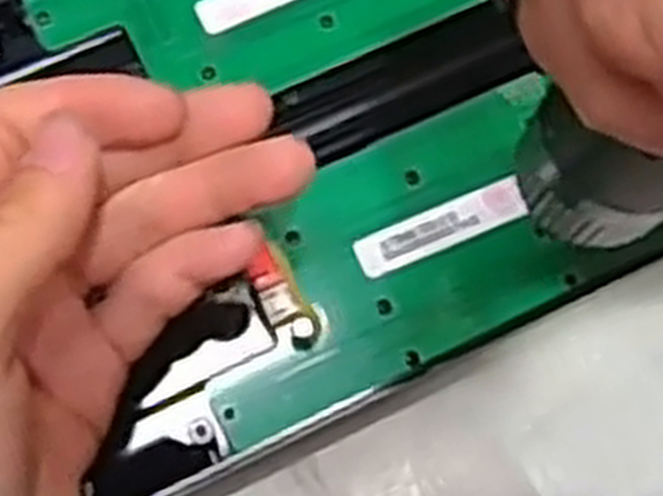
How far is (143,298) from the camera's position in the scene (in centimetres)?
27.3

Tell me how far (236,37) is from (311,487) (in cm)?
11.6

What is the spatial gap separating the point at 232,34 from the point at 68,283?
8.9cm

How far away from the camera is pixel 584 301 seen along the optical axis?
0.317 meters

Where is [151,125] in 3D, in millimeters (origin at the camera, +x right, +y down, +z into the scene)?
(-39, -26, 265)

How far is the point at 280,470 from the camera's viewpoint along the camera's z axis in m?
0.304

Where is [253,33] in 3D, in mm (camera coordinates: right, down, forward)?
(-21, -57, 326)

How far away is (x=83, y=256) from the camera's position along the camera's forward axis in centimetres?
27.4

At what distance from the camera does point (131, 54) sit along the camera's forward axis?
12.68 inches

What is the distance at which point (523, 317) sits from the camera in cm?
31.2

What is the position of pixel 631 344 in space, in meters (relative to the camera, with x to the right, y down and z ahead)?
(0.073, 0.024, 0.317)

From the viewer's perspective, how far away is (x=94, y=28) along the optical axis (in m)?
0.324

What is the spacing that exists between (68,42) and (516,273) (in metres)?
0.129

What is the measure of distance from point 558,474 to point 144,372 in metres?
0.108

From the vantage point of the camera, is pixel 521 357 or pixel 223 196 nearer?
pixel 223 196

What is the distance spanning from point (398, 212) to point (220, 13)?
71mm

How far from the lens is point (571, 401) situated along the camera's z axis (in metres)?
0.314

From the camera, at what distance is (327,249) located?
309 millimetres
